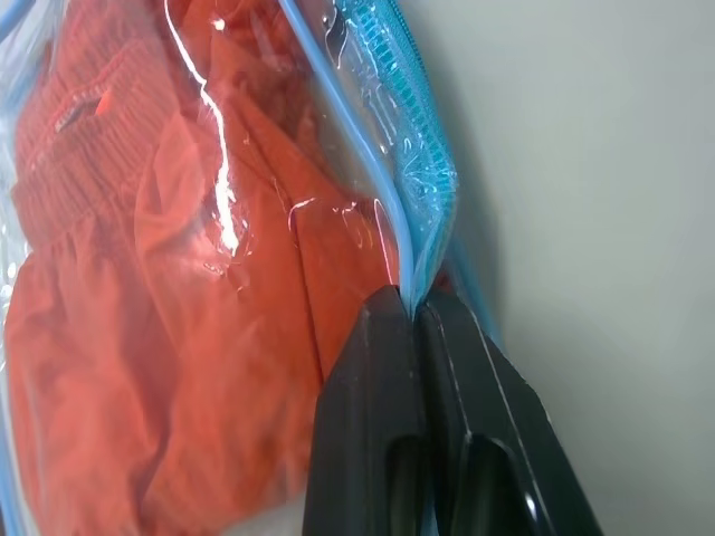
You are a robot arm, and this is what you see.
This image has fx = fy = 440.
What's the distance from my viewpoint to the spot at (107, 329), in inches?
Looks like 5.1 in.
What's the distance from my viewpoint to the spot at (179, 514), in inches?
Looks like 4.4 in.
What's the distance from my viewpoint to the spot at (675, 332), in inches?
Looks like 4.2 in.
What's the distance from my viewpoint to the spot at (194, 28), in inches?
Looks like 4.9 in.
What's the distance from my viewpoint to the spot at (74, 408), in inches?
Looks like 5.2 in.
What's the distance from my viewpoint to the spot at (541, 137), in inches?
Looks like 4.9 in.
